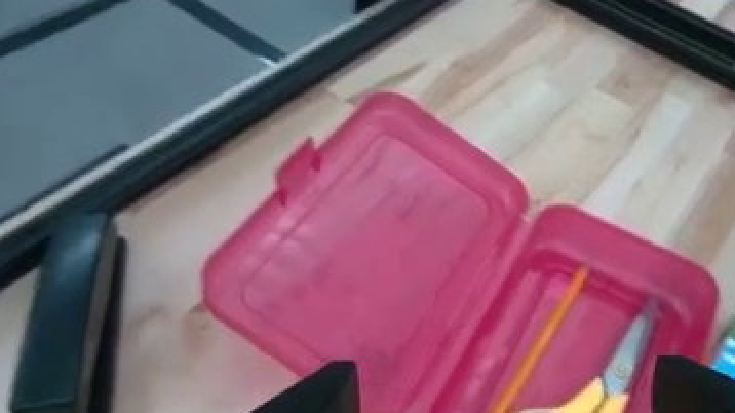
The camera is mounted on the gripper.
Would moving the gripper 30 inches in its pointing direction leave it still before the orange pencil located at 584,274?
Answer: No
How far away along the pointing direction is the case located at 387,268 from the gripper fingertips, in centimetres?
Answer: 31.1 centimetres
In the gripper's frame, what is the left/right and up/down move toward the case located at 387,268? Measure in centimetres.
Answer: Left by 4.7 centimetres, then down by 9.0 centimetres
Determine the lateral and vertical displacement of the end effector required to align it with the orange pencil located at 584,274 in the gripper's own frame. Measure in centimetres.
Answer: Right by 9.2 centimetres, then down by 11.0 centimetres
